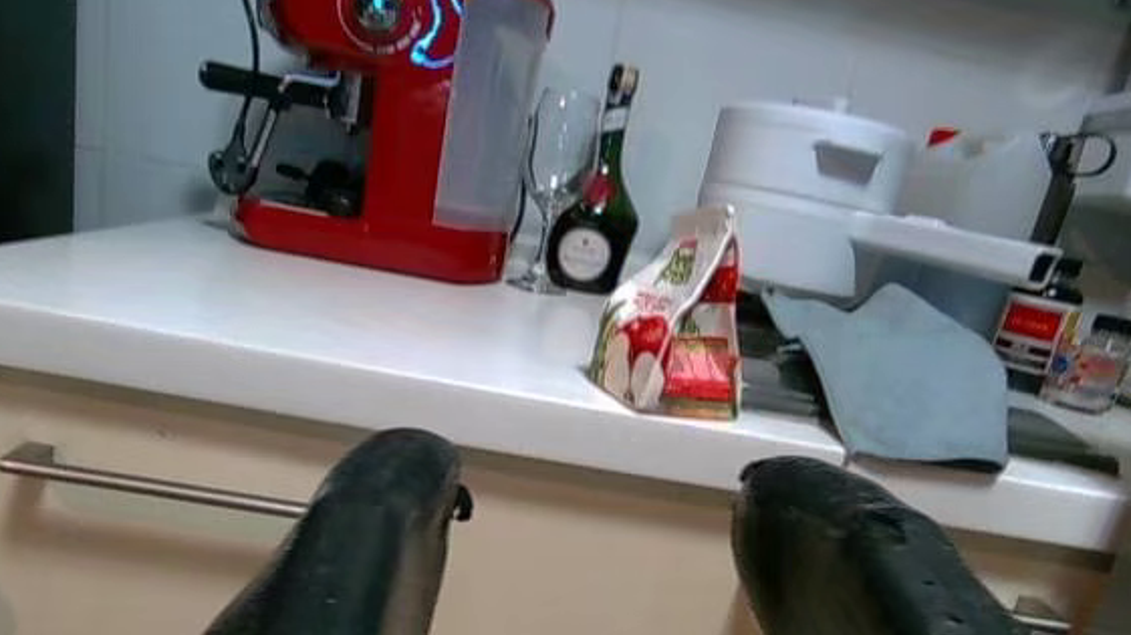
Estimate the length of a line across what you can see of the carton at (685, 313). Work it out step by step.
True size ≈ 7.6 cm
Edges: (603, 313), (734, 313)
Size in the image = 734 - 603 = 131 px
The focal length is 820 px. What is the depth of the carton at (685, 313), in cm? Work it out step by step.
Distance from the camera = focal length * true size / size in the image = 820 * 7.6 / 131 = 47.6 cm
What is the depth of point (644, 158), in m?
0.962
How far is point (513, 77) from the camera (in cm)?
75.7
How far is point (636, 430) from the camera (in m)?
0.448
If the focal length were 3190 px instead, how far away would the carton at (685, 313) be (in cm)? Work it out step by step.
Distance from the camera = focal length * true size / size in the image = 3190 * 7.6 / 131 = 185.1 cm
